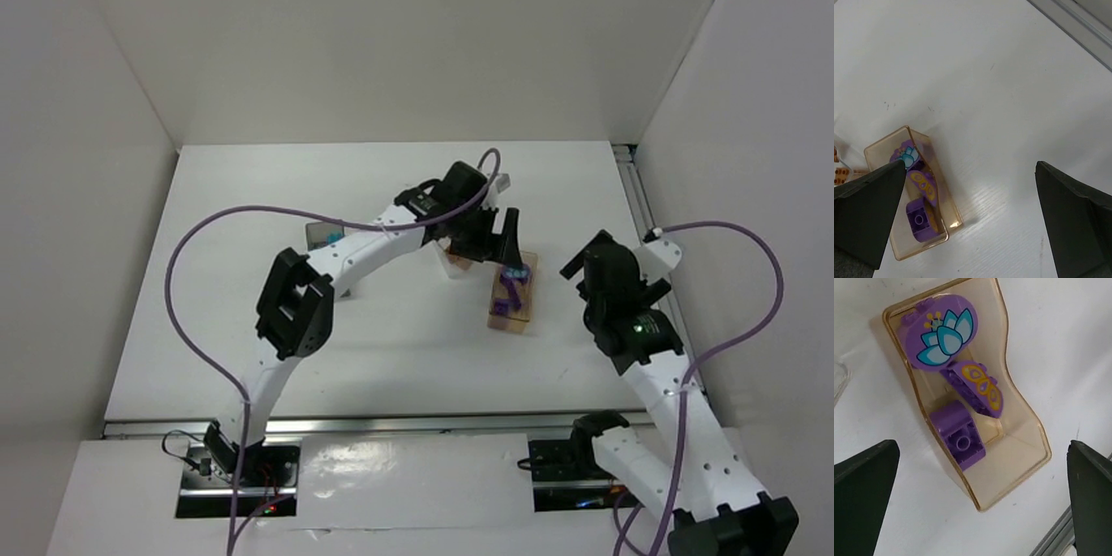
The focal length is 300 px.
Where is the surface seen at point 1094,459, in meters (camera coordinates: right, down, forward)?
(0.047, 0.016, 0.113)

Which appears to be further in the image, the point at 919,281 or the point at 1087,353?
the point at 1087,353

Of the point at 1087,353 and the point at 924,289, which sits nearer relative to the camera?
the point at 924,289

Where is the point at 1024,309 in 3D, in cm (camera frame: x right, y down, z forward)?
(5.0, -10.3, 28.4)

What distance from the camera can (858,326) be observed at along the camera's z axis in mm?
219

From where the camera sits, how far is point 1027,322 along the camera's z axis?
28.9 centimetres

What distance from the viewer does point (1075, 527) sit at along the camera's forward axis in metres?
0.127

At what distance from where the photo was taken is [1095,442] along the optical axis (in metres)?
0.384

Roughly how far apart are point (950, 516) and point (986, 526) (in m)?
0.049

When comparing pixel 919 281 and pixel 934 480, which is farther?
pixel 934 480

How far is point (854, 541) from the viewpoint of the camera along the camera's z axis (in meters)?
0.103

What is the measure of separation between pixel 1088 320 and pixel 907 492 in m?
0.265

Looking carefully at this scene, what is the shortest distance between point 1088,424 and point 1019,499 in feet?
0.425

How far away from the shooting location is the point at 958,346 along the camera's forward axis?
22.3cm

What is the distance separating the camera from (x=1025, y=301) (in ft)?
0.927

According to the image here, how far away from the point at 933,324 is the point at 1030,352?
12.3 centimetres

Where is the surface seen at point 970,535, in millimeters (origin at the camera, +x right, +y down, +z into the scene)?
(-2, 125, 316)

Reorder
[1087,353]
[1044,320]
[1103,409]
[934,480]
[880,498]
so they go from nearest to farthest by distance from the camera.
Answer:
[880,498] → [934,480] → [1044,320] → [1087,353] → [1103,409]

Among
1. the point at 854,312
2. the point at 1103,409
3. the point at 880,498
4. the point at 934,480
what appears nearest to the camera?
the point at 880,498

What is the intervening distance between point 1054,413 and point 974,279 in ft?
0.634

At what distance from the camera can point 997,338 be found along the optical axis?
25.6 cm

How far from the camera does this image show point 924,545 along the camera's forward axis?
29.0 centimetres

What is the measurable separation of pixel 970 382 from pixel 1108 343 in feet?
0.704
